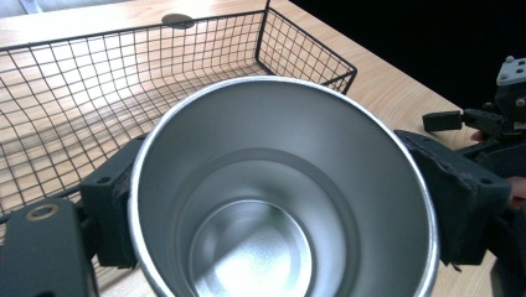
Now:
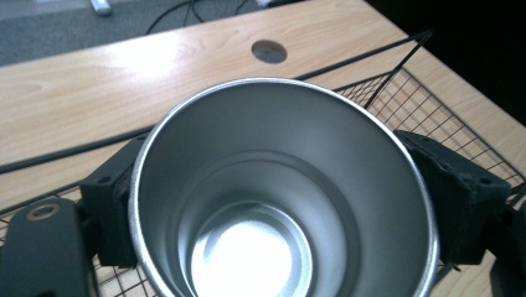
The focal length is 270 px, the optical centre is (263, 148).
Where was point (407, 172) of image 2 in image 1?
on the gripper
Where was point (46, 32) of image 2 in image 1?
out of view
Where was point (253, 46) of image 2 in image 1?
[163, 18]
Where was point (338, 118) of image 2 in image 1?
on the gripper
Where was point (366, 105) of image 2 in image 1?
[257, 51]
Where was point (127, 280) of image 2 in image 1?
[22, 171]
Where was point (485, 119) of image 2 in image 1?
[366, 63]
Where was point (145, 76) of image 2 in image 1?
[58, 37]
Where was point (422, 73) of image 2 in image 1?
[315, 34]
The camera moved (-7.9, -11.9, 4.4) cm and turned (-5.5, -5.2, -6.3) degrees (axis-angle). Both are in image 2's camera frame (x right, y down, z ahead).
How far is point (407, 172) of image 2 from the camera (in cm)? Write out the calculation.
In image 1: it moves with the camera, so can't triangulate
Estimated depth ≈ 7.5 cm
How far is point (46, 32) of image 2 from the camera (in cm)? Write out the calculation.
In image 1: out of view, so can't triangulate
Estimated depth ≈ 118.9 cm
